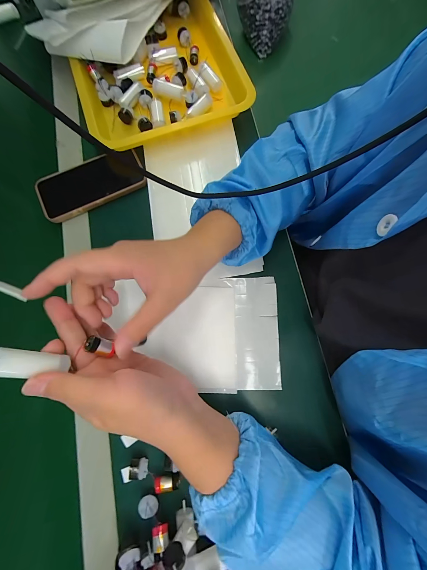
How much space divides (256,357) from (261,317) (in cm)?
5.5

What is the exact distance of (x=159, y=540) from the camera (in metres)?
0.244

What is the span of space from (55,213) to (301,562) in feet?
1.598

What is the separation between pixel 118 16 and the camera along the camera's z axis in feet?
1.256

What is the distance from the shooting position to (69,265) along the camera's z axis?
190 millimetres

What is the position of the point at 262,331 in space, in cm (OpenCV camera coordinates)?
(6.8, 6.4, 32.8)

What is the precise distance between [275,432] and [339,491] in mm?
80

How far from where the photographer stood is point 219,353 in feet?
1.063

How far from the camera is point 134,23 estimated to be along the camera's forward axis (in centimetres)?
38.3

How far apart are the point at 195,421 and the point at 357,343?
0.552ft

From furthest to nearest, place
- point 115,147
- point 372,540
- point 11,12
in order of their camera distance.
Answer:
1. point 11,12
2. point 115,147
3. point 372,540

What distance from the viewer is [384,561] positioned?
0.614 ft

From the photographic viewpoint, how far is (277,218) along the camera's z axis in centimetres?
27.2

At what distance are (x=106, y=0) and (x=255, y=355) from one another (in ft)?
1.949

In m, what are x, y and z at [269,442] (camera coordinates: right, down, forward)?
(0.058, 0.162, 0.247)

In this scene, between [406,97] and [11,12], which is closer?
[406,97]

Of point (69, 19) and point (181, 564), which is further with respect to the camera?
point (69, 19)

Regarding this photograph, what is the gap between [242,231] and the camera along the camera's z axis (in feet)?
0.915

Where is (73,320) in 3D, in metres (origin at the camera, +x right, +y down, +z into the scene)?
(-0.126, 0.032, 0.215)

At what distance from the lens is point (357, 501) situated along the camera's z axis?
0.230 m

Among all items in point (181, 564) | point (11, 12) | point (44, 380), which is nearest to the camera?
point (44, 380)

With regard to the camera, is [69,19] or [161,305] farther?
[69,19]

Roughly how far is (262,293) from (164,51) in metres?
0.444
